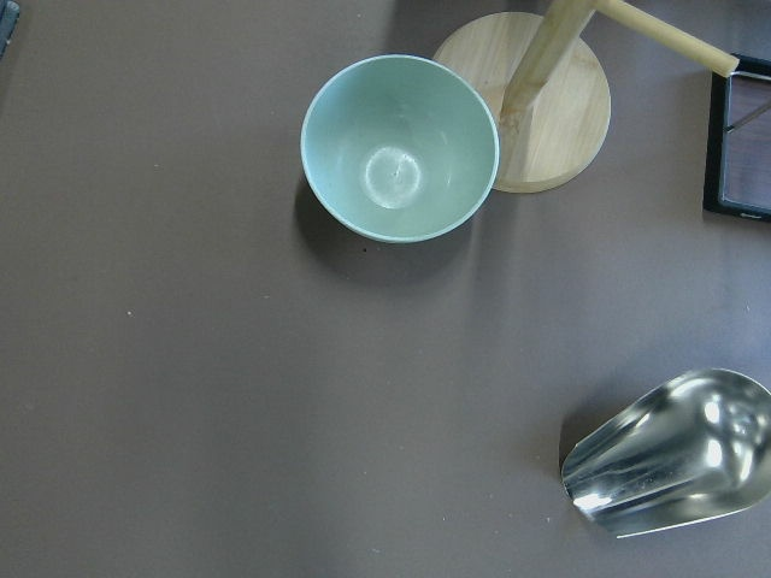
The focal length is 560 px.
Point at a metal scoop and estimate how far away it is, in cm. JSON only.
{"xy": [683, 458], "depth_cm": 38.6}
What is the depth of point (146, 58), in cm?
43.3
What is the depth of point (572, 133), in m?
0.437
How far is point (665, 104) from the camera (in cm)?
45.9
